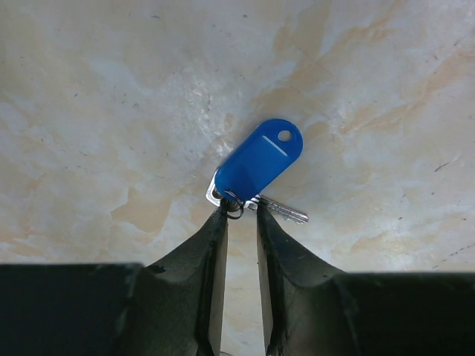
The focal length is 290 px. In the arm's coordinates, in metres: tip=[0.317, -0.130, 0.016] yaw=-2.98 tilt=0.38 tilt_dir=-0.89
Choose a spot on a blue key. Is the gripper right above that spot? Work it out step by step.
Blue key: at (272, 147)
Going straight down, the gripper lands at: (243, 213)
Gap right in the picture ≈ 0.014 m
Gap up in the picture ≈ 0.039 m
Picture right, in the arm's axes = (cos(yaw), sin(yaw)) = (cos(-2.98), sin(-2.98)) = (-0.987, -0.161)
Picture up, in the arm's axes = (-sin(yaw), cos(yaw)) = (0.161, -0.987)
Move = gap right × picture right + gap up × picture up = 0.014 × (-0.987, -0.161) + 0.039 × (0.161, -0.987) = (-0.008, -0.041) m
Goal = tip + move = (0.317, -0.130) + (-0.008, -0.041) = (0.309, -0.171) m
Distance to move = √((-0.008)² + (-0.041)²) = 0.042 m
Lined up (within 0.02 m)? 0.042 ≥ 0.02, so no
